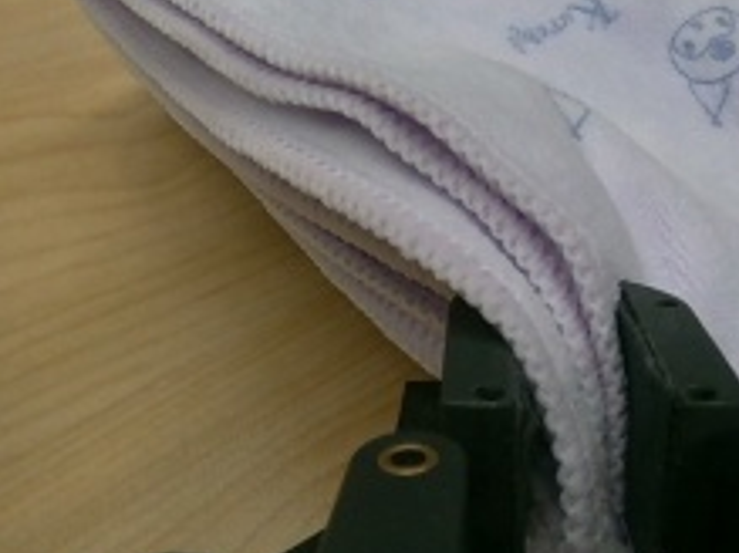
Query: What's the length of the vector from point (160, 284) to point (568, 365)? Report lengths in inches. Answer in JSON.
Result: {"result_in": 4.1}
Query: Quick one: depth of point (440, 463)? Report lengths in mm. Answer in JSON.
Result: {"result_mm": 69}
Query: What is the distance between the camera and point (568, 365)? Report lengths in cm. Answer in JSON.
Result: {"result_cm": 8.8}
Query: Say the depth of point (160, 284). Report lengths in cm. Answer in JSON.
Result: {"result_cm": 16.5}
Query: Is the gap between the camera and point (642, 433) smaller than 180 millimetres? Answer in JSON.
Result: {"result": true}
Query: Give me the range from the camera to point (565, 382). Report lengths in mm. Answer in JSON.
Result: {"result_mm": 87}
